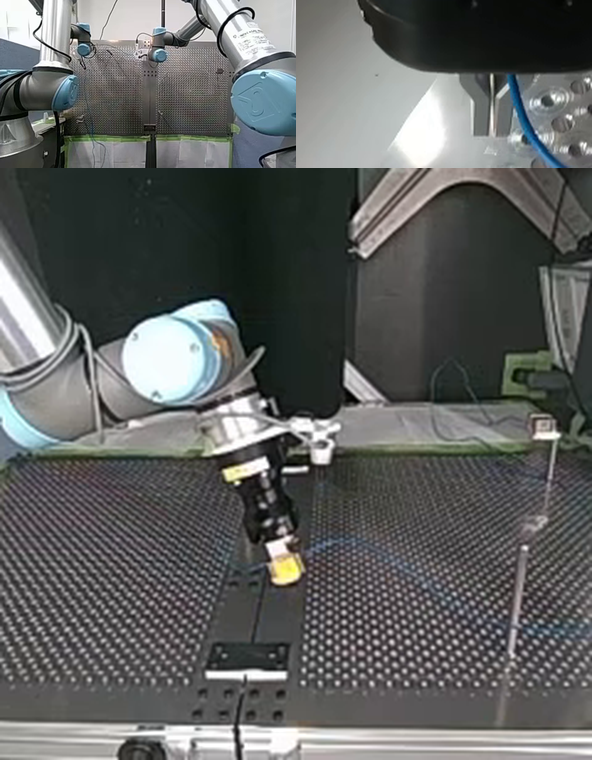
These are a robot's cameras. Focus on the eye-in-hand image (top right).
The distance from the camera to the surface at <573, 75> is 0.18 m.
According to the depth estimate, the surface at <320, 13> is 1.88 m from the camera.
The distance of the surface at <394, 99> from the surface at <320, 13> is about 0.78 m.
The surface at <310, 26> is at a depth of 1.83 m.
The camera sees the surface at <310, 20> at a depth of 1.86 m.
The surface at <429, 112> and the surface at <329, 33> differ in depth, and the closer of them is the surface at <429, 112>.
